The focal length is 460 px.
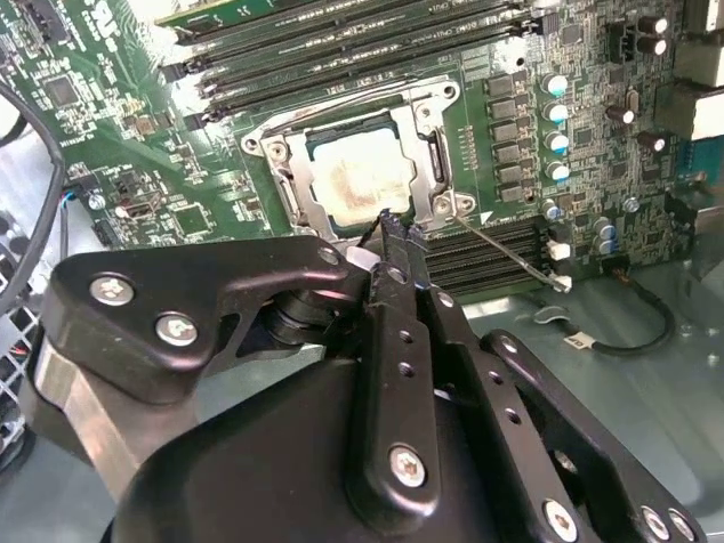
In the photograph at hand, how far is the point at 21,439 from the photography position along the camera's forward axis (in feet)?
0.818

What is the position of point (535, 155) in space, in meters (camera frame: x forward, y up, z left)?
(0.215, 0.055, -0.083)

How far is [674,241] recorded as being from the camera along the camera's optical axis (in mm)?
240

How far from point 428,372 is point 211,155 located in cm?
17.2

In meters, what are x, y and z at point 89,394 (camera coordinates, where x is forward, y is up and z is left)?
(0.066, -0.018, 0.040)

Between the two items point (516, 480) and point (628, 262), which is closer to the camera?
point (516, 480)

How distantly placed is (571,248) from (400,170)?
0.341ft

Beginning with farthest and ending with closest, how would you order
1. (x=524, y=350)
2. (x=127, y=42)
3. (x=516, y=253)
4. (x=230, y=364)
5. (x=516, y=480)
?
(x=516, y=253) > (x=127, y=42) > (x=524, y=350) > (x=230, y=364) > (x=516, y=480)

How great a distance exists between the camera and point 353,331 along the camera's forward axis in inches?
4.06

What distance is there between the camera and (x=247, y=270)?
0.091 metres

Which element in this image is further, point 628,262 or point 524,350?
point 628,262

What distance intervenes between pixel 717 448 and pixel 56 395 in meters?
0.206

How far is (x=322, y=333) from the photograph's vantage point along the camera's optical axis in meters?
0.112

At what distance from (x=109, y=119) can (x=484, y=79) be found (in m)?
0.172

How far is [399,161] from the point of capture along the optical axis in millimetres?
211

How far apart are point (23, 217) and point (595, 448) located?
11.44 inches

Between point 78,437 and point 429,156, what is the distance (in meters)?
0.176

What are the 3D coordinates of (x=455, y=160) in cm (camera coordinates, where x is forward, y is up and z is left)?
(21.7, 5.3, -4.5)

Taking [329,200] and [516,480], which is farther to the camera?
[329,200]

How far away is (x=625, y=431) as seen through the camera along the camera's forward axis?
0.592ft

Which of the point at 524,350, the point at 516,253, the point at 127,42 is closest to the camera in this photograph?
the point at 524,350

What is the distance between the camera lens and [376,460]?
0.061 m

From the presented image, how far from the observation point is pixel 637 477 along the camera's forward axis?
8.8cm
